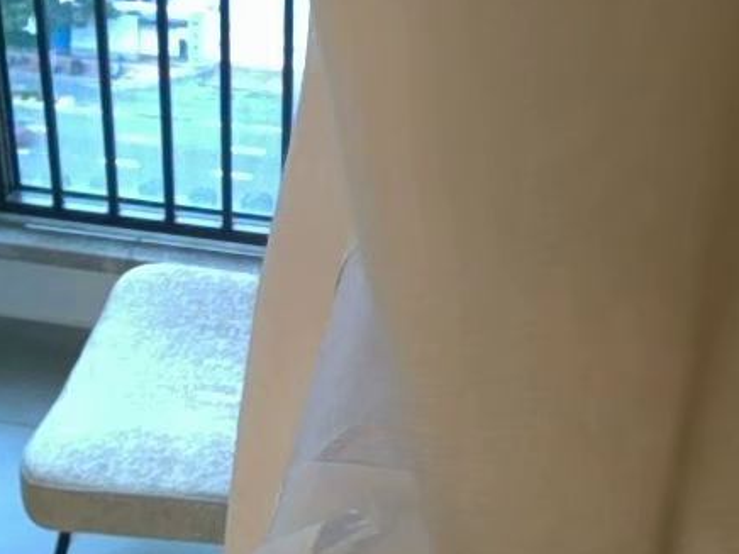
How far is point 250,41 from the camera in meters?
2.051

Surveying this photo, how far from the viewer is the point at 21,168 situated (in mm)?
2265

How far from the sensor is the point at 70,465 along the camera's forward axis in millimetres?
1513

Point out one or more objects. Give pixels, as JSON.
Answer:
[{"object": "curtains", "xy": [648, 119]}]

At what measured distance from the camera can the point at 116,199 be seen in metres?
2.265

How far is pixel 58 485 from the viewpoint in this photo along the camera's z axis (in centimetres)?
149.0

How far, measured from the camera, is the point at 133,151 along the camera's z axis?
2214 mm

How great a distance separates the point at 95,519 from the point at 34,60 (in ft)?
3.361

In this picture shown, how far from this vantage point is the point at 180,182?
2.237m

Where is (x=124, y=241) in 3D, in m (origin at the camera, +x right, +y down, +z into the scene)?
(-0.492, -0.071, 2.207)

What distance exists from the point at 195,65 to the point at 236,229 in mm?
350

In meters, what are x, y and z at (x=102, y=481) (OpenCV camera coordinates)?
(-0.360, 0.277, 1.493)

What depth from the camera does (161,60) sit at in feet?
6.892
